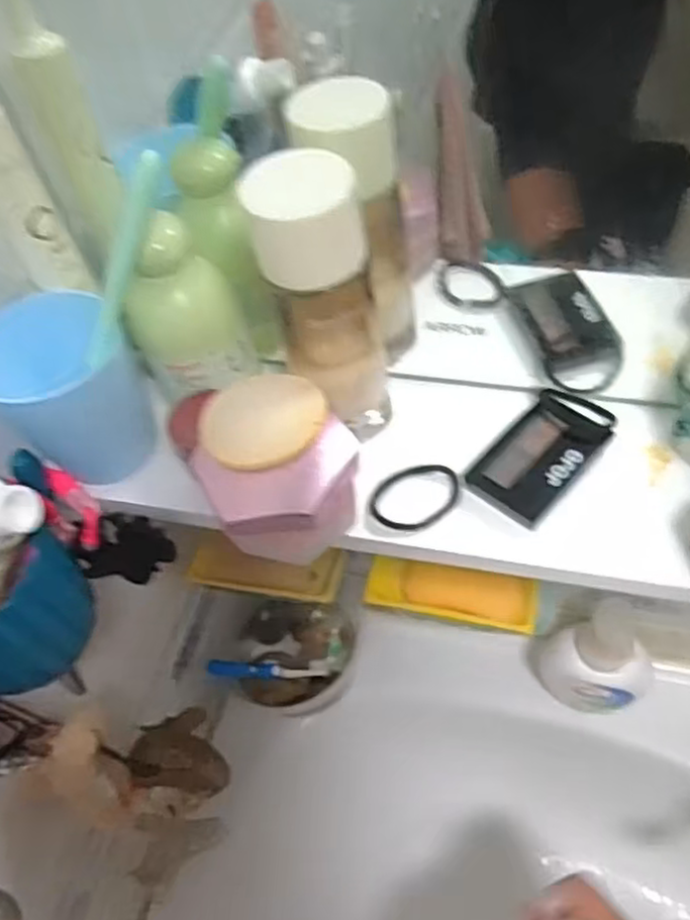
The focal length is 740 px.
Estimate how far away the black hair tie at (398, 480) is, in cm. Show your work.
Edges: (368, 498), (460, 498)
True size ~ 4.9 cm
Apparent size = 460 - 368 = 92 px
Distance from the camera = focal length * true size / apparent size = 740 * 4.9 / 92 = 39.4 cm
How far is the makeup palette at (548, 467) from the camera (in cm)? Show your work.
Edges: (589, 400), (494, 507)
True size ~ 7.6 cm
Apparent size = sqrt((589 - 494)**2 + (507 - 400)**2) = 143 px
Distance from the camera = focal length * true size / apparent size = 740 * 7.6 / 143 = 39.3 cm
